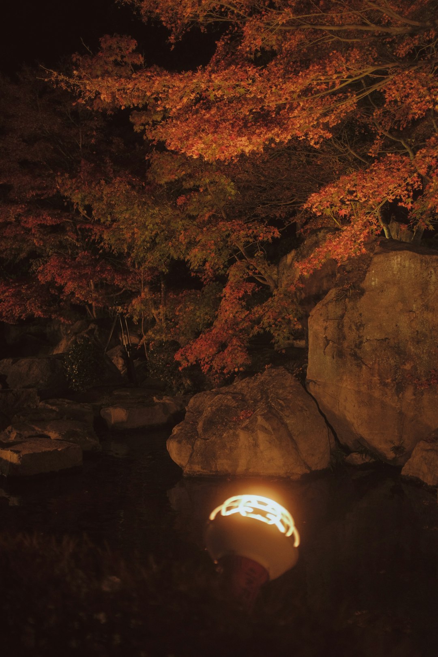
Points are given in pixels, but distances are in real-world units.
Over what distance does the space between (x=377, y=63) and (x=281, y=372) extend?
566cm

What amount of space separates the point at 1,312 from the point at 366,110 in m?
12.1

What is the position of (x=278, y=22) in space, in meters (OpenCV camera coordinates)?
(0.90, -4.65, 8.10)

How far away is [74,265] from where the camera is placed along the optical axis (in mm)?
15227

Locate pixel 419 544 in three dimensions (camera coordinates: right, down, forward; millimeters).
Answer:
(2501, 2692, 6621)

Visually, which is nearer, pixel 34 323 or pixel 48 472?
pixel 48 472

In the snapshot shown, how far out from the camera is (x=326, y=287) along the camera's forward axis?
42.1 feet

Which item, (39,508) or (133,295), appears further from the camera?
(133,295)

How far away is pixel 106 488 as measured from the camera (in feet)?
29.3

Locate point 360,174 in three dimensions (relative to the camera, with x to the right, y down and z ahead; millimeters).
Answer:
(2320, -2533, 8734)

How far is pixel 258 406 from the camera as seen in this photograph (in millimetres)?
9539

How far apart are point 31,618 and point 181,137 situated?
6999 mm

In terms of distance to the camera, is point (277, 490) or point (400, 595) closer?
point (400, 595)

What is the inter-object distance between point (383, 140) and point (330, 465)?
644cm

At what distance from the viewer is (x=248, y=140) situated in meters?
8.32

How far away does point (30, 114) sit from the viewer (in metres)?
15.3

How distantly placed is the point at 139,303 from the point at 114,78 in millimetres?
7120

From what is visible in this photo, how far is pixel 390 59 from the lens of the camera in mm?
9398

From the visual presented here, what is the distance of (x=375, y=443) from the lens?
9352 millimetres

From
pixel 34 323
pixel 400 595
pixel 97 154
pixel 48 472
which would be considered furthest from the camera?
pixel 34 323

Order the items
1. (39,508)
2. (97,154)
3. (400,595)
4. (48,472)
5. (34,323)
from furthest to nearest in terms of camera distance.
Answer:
(34,323)
(97,154)
(48,472)
(39,508)
(400,595)

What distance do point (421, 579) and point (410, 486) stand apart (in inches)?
114

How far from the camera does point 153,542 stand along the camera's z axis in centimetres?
681
